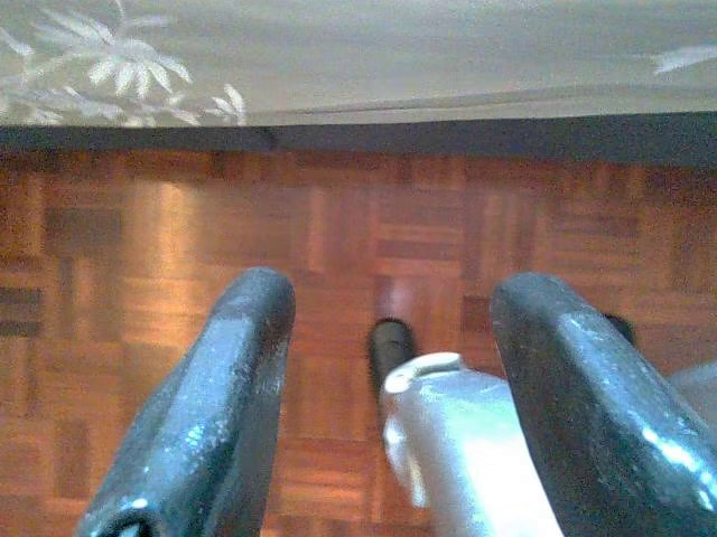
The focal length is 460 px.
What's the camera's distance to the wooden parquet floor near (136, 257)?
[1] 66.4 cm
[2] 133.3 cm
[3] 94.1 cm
[1] 66.4 cm
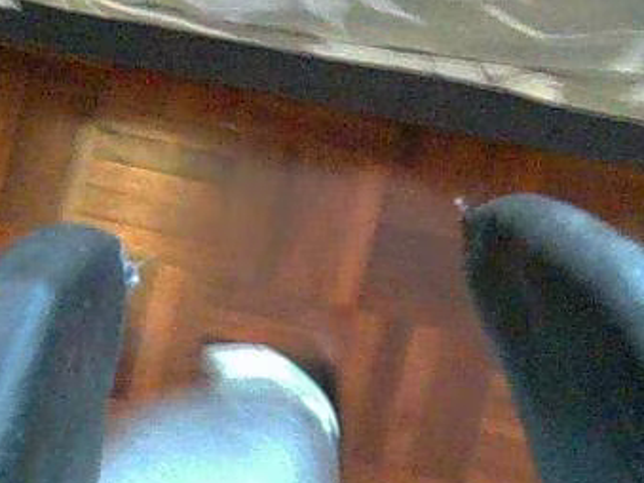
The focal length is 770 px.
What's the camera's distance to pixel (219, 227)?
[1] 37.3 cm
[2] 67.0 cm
[2] 67.0 cm
